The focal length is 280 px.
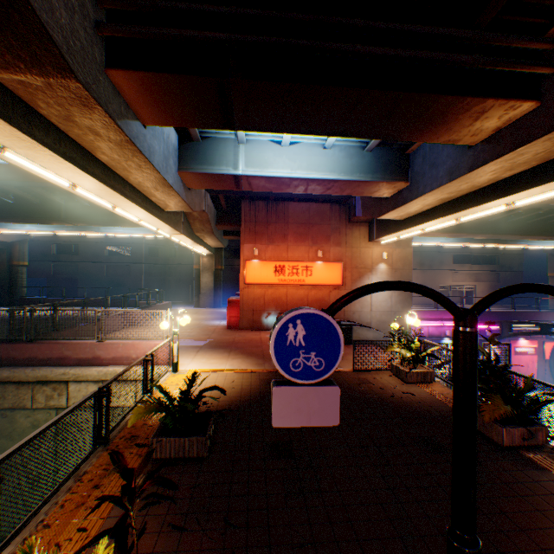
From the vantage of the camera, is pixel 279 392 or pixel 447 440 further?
pixel 447 440

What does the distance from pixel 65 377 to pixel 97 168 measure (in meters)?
7.48

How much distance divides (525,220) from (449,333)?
476 inches

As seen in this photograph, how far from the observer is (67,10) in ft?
14.7

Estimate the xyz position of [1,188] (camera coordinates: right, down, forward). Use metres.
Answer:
(-18.79, -6.05, 18.88)

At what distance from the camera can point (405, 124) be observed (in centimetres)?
743

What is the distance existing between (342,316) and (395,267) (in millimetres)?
5193

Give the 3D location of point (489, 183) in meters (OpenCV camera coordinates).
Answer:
(7.25, -3.17, 9.45)

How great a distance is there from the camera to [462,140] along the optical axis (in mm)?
8234

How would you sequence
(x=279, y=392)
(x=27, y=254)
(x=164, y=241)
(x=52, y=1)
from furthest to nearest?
(x=164, y=241) > (x=27, y=254) > (x=52, y=1) > (x=279, y=392)

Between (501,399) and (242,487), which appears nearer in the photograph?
(242,487)

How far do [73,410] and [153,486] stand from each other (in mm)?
1899

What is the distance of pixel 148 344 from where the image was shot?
34.8ft

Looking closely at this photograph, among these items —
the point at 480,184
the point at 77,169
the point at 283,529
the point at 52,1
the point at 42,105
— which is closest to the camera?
the point at 283,529

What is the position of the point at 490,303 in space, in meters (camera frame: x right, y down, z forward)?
(1.71, 0.21, 2.22)

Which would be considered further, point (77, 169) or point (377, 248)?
point (377, 248)

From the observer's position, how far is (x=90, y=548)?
349 cm

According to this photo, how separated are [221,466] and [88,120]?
758cm

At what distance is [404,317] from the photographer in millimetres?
19781

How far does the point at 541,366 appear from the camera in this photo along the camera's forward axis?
25266mm

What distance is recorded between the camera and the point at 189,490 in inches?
176

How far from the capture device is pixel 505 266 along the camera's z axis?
47344 millimetres

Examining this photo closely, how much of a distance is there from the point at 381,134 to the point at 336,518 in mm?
8830
